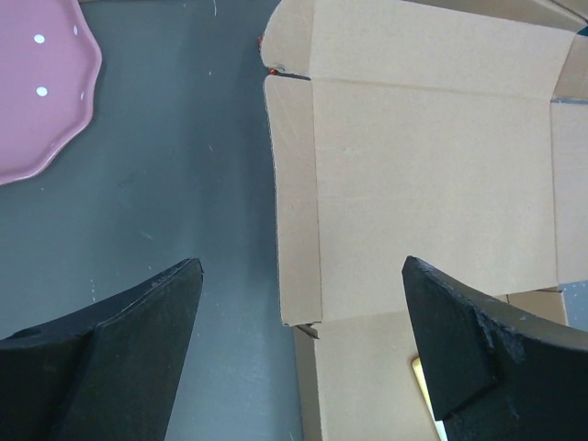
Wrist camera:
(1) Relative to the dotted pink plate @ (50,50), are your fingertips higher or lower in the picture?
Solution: lower
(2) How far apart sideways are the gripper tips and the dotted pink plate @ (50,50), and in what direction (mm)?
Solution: left 192 mm
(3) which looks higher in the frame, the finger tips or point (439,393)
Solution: the finger tips
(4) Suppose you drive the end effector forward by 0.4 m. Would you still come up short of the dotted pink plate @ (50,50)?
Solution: no
